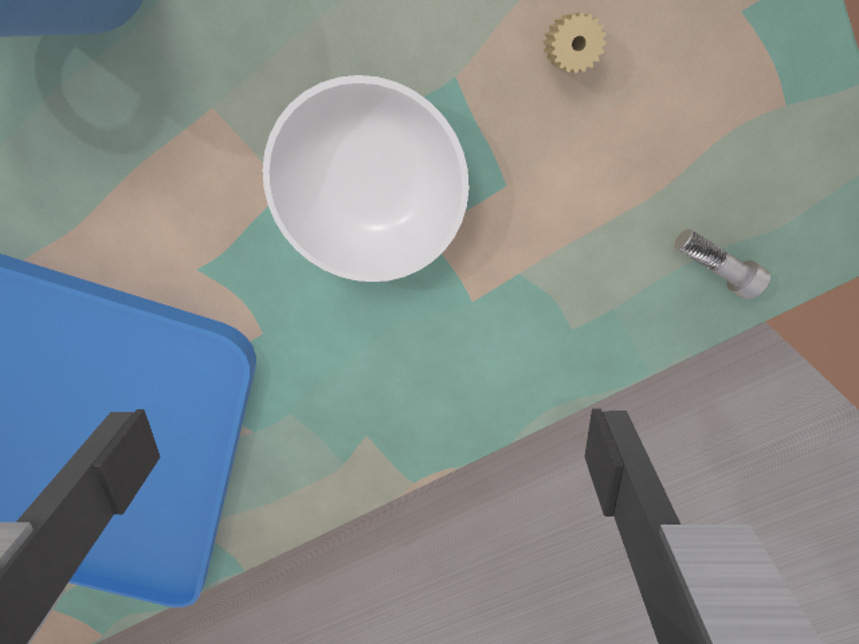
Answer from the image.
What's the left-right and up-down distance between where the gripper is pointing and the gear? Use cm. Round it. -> Right by 8 cm and up by 8 cm.
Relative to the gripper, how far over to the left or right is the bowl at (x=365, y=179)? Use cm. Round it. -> Left by 2 cm.
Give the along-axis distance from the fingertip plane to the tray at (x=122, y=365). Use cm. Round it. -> 17 cm.
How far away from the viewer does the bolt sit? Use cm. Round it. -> 28 cm.
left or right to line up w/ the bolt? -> Right.
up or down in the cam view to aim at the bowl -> Up.
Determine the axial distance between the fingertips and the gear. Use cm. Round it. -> 16 cm.
